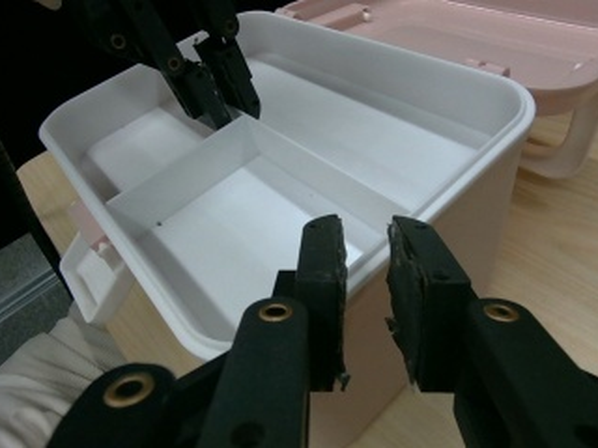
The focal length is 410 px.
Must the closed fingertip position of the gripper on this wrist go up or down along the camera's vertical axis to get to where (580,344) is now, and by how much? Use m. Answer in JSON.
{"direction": "down", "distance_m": 0.058}

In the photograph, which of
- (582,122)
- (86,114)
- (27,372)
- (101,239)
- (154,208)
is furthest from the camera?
(27,372)

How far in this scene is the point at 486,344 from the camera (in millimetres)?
60

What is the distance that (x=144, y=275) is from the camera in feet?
0.441

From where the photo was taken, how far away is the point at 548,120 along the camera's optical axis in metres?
0.324

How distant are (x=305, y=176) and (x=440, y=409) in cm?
13.8

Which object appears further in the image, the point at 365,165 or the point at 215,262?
the point at 365,165

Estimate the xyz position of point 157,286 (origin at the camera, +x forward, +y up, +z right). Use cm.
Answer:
(12.9, -1.9, -4.3)

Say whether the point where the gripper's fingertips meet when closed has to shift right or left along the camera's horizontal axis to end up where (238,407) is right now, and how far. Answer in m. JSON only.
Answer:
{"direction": "left", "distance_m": 0.025}

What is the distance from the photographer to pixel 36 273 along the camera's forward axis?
1.245m

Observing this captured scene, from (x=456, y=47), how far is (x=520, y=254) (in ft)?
0.470

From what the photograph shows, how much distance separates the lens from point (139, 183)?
0.177 meters

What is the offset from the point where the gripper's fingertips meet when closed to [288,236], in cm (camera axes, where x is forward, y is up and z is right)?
(5.5, 0.1, -2.1)

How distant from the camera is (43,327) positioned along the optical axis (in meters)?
1.104

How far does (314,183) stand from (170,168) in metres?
0.063

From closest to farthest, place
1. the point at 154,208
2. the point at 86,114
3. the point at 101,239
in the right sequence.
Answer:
the point at 101,239 < the point at 154,208 < the point at 86,114

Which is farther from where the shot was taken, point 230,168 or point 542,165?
point 542,165

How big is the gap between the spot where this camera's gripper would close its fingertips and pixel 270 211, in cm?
7.4

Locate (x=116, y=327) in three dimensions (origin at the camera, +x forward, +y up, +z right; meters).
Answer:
(0.294, -0.073, -0.126)

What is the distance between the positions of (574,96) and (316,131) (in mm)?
122

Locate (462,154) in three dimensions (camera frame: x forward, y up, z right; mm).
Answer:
(177, 31, 73)

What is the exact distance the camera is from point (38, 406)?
31.2cm

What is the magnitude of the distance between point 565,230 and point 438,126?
0.133 metres

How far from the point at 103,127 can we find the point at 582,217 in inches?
12.29

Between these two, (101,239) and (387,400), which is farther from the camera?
(387,400)

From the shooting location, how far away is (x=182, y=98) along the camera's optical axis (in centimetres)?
18.4

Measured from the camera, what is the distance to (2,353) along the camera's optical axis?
1.081 meters
